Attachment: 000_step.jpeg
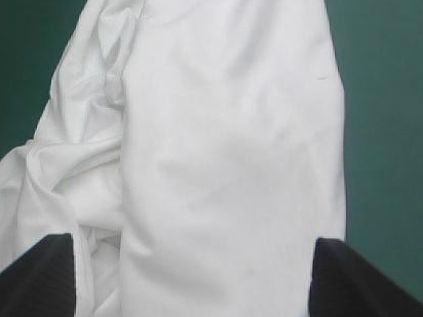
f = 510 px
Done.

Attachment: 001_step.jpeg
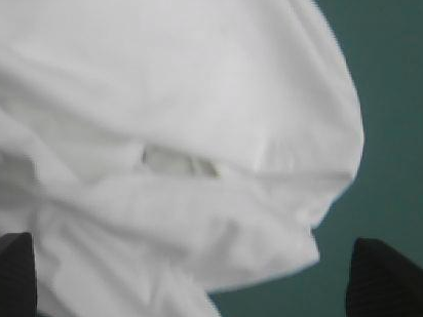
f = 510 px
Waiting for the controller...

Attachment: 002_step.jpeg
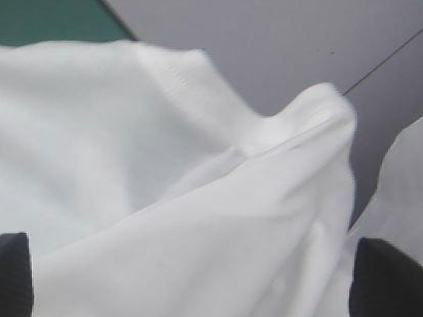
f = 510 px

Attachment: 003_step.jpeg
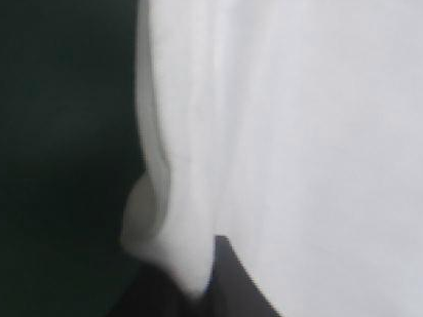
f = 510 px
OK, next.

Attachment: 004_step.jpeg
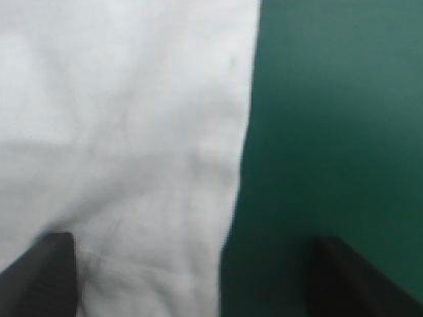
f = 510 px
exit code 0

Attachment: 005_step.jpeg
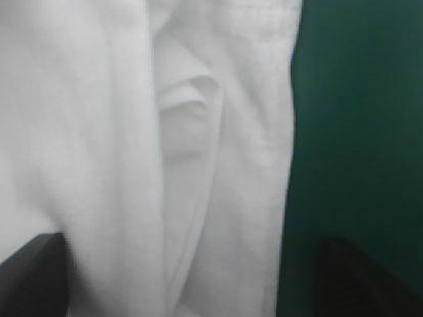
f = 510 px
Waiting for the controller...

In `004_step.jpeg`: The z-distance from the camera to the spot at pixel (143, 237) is eleven centimetres.
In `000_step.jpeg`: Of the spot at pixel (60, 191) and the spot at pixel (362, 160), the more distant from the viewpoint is the spot at pixel (362, 160).
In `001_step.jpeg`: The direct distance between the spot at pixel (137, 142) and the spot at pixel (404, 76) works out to seventeen centimetres.
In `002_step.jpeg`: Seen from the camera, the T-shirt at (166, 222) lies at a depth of twenty-five centimetres.
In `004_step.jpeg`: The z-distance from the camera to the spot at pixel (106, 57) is ten centimetres.
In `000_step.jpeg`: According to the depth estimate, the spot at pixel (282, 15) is forty-two centimetres from the camera.
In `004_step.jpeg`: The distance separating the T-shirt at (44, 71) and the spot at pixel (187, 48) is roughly three centimetres.
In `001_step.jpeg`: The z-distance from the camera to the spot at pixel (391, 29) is thirty-one centimetres.
